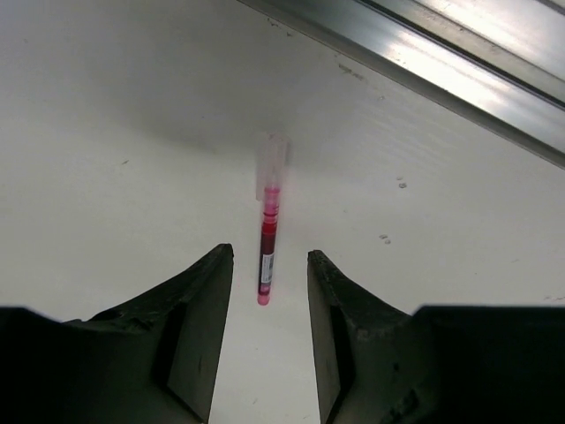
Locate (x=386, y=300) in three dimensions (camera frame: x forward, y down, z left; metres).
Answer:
(0.250, 0.062, -0.075)

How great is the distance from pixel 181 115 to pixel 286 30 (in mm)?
69

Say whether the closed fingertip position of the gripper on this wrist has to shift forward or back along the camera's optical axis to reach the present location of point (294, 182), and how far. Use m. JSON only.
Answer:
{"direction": "forward", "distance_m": 0.046}

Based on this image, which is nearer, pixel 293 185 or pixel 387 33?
pixel 387 33

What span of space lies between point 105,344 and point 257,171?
0.15m

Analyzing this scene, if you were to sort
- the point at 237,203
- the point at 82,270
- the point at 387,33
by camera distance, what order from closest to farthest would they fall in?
the point at 387,33
the point at 237,203
the point at 82,270

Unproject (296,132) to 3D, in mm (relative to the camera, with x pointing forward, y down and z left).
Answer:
(175, -42, -7)

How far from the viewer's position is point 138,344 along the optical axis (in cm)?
5.6

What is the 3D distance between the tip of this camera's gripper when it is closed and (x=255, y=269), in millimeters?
105

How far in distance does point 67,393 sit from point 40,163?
0.724ft

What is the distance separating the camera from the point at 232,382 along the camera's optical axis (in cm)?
38.4

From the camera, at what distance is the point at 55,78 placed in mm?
176

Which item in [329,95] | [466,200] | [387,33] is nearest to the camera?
[387,33]

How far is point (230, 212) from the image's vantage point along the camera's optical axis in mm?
218

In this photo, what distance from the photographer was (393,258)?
0.22 meters

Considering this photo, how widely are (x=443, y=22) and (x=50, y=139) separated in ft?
0.70

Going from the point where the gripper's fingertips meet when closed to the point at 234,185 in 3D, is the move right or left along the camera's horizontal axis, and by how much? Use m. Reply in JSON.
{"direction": "left", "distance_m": 0.022}

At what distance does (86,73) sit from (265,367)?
0.30 meters

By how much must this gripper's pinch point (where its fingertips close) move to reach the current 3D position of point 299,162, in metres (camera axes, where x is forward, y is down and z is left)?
(0.037, -0.045, -0.015)

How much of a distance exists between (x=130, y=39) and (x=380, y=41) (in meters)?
0.11

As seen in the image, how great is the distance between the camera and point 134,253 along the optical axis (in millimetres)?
261

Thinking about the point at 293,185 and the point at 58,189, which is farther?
the point at 58,189

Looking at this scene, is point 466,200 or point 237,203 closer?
point 466,200

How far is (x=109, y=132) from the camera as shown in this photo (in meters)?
0.19

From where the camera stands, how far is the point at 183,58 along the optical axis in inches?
6.31

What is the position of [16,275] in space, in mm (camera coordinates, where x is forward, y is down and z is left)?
(308, 54, 239)

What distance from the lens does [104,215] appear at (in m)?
0.24
